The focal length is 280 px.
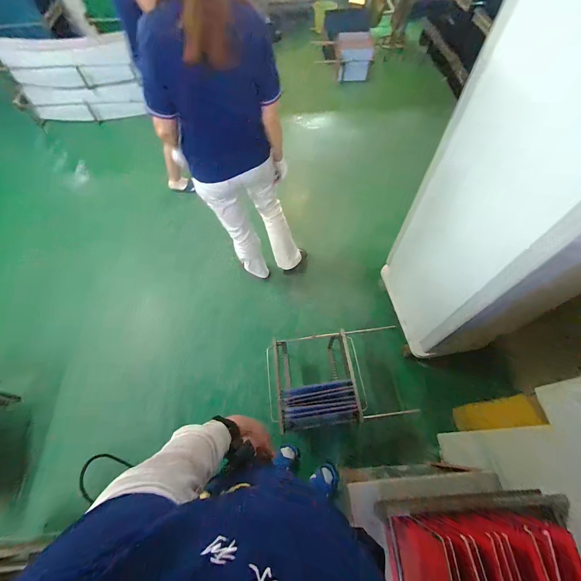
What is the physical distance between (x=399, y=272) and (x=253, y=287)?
897mm

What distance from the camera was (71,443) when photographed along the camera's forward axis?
1.502m

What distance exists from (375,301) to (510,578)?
1.362 metres

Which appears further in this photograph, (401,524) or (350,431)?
(350,431)

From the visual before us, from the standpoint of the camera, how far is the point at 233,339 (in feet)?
5.710

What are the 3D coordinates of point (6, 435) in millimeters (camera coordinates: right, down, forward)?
(-1417, 720, 1403)

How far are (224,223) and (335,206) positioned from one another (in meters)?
0.816

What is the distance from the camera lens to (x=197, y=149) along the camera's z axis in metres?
1.073

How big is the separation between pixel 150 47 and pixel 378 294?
152.9 cm

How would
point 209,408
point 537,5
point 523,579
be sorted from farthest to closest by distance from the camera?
point 209,408 > point 537,5 > point 523,579

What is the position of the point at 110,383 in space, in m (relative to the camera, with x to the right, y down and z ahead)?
(-1.071, 0.554, 1.671)

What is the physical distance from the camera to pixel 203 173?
1154 millimetres

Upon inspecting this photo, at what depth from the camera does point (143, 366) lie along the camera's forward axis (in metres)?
1.724

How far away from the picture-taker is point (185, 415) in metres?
1.575

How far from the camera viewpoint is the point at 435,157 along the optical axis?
1142 millimetres

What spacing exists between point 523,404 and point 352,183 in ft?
4.776

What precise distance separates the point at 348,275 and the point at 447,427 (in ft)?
3.247

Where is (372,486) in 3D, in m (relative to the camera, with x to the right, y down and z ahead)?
(0.255, 0.611, 0.877)

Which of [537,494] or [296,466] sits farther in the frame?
[296,466]

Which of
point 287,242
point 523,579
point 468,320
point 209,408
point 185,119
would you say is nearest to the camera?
point 523,579

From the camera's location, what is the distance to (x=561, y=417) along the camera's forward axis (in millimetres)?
701

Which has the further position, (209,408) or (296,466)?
(209,408)

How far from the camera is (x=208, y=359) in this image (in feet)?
5.631
